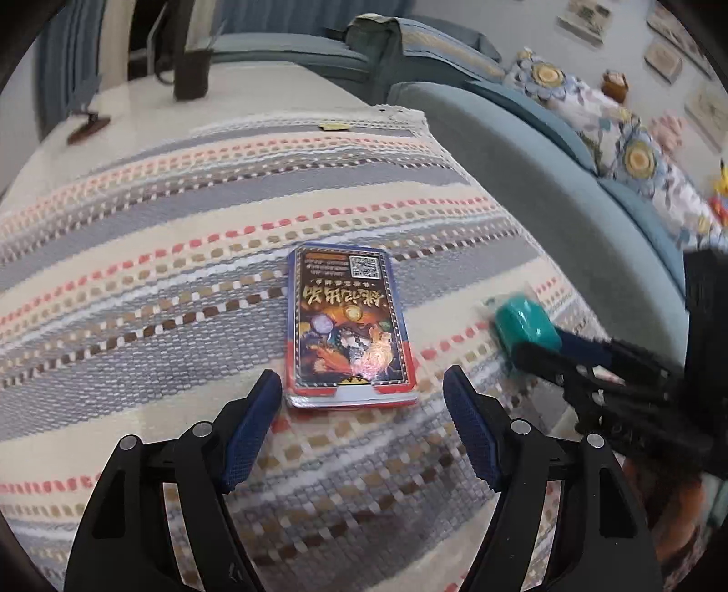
**Question:** Checking: how far is the spot at pixel (529, 376) from my camera right now?
a. 168 mm b. 70 mm c. 46 mm d. 109 mm
**Answer:** a

**Question:** Can you tell how far the spot at pixel (456, 84) is from the camera?
a. 884 mm b. 1395 mm
**Answer:** a

**Question:** Looking at this photo, is the spot at pixel (313, 232) farther from the camera than the spot at pixel (242, 155)?
a. No b. Yes
**Answer:** a

